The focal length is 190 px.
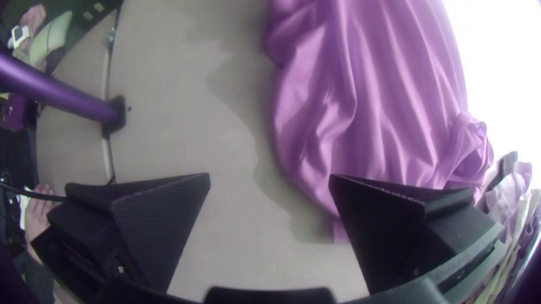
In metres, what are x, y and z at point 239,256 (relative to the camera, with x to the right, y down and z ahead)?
(-0.033, 0.131, 0.166)

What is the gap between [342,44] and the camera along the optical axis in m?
0.158

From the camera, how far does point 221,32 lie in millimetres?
209

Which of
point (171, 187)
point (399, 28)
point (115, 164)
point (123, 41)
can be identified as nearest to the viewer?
point (171, 187)

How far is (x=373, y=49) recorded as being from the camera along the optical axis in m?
0.158

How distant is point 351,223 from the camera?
0.261 feet

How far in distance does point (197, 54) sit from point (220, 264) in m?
0.239

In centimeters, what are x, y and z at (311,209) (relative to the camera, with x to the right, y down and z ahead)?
(3.9, 7.7, 17.2)

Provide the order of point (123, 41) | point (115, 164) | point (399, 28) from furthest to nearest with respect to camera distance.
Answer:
1. point (123, 41)
2. point (115, 164)
3. point (399, 28)

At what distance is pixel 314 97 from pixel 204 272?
0.725ft

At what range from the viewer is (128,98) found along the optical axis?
0.201 metres

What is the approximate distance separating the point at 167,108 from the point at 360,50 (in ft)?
0.693

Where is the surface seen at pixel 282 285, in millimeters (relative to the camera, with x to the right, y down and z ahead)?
(12, 168, 158)

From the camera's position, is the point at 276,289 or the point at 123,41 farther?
the point at 123,41

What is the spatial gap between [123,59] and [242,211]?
0.883ft

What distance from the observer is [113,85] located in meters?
0.207

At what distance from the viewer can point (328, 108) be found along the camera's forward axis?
0.530 ft

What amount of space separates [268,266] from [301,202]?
79mm

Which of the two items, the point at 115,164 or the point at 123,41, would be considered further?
the point at 123,41

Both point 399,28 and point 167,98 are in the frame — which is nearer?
point 399,28

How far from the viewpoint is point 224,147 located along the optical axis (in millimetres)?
186

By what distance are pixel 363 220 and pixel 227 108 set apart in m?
0.160

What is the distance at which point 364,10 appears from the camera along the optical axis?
16.3 cm
